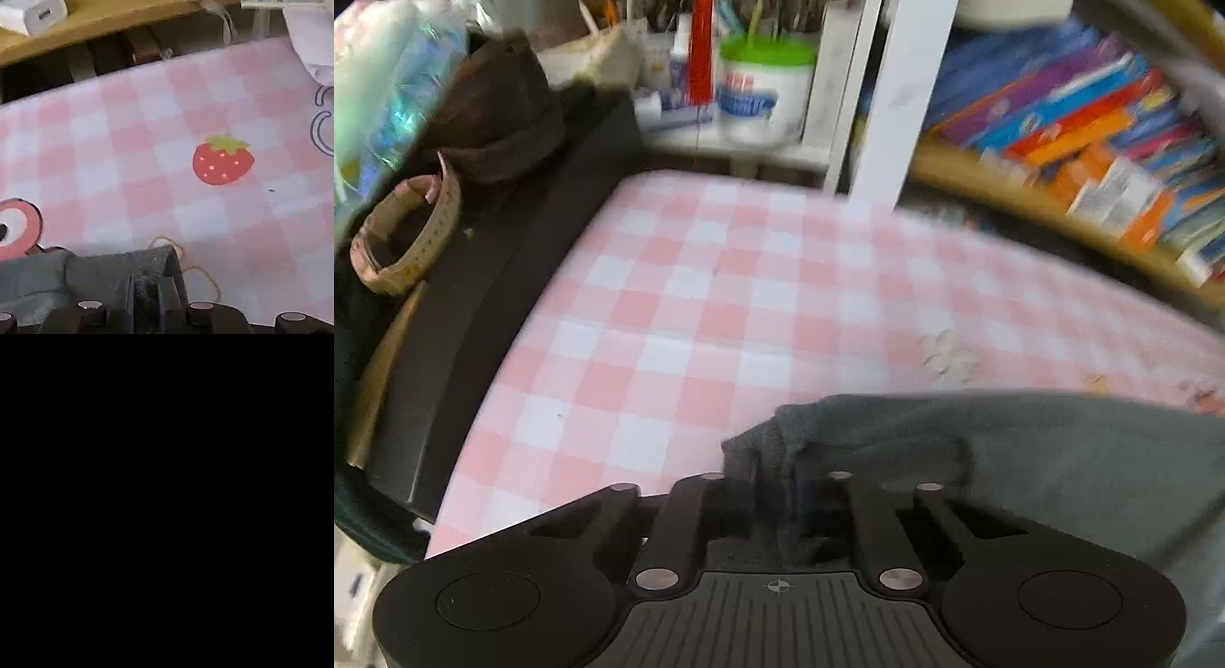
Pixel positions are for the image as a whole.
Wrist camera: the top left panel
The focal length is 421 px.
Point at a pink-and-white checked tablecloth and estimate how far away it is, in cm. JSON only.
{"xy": [133, 128], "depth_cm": 28.3}
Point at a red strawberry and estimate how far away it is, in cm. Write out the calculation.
Pixel: (222, 160)
Edges: (192, 160), (254, 160)
Apparent size = 254 - 192 = 62 px
True size ≈ 3.8 cm
Distance = focal length * true size / apparent size = 421 * 3.8 / 62 = 25.8 cm
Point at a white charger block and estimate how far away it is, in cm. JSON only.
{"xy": [31, 11], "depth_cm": 30.7}
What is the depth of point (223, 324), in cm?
8.6
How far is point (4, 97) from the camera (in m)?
0.469
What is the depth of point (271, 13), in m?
0.331
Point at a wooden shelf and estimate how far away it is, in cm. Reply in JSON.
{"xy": [66, 24], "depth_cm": 32.7}
